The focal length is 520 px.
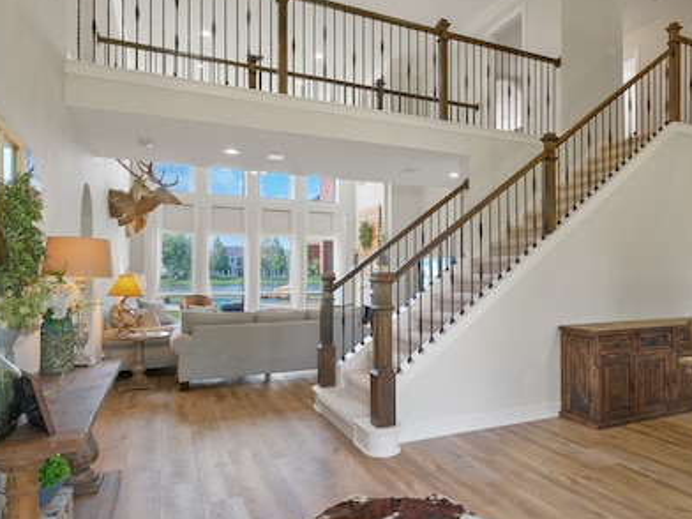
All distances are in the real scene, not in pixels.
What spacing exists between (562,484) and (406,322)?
3.00m

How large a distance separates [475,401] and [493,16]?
626cm

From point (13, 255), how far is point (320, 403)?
2.91 meters

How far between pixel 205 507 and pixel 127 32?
8.46 m

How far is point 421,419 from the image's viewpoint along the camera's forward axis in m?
4.10

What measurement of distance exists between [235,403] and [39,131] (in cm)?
301

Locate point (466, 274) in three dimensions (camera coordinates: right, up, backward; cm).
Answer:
(145, -18, -595)

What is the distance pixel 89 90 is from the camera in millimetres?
4601

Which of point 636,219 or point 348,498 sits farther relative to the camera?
point 636,219

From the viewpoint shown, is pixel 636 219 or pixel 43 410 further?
pixel 636 219

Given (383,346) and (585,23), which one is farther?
(585,23)

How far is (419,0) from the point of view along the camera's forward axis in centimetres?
807

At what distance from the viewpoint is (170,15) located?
30.0 ft

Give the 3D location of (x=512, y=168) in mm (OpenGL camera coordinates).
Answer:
(2023, 1090, -6024)

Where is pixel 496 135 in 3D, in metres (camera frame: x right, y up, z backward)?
(1.78, 1.45, -5.89)

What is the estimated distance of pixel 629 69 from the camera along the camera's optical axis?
9.21 metres

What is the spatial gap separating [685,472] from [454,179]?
16.8 ft

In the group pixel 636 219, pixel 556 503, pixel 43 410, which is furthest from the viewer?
pixel 636 219

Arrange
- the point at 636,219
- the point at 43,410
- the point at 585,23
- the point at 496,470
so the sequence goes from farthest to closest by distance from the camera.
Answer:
1. the point at 585,23
2. the point at 636,219
3. the point at 496,470
4. the point at 43,410

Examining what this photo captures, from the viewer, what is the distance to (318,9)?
8.96 m

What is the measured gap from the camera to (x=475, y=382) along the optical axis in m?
4.29

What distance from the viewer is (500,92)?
7704 millimetres

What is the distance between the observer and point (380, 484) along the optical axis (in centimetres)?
324
